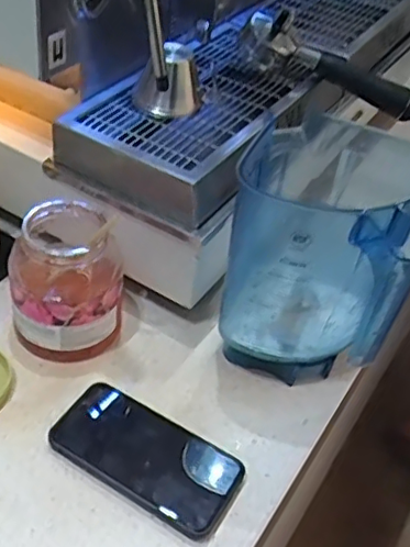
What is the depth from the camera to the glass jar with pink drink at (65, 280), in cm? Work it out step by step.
Opposite edges: (65, 199), (65, 362)
Actual size parallel to the image plane: about 15.6 cm
Apparent size = 362 - 199 = 163 px
Focal length: about 650 px
Depth = focal length * actual size / apparent size = 650 * 15.6 / 163 = 62.2 cm
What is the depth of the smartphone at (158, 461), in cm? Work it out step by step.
Opposite edges: (68, 408), (226, 509)
Actual size parallel to the image plane: about 16.2 cm
Apparent size = sqrt((226 - 68)^2 + (509 - 408)^2) = 188 px
Depth = focal length * actual size / apparent size = 650 * 16.2 / 188 = 56.0 cm
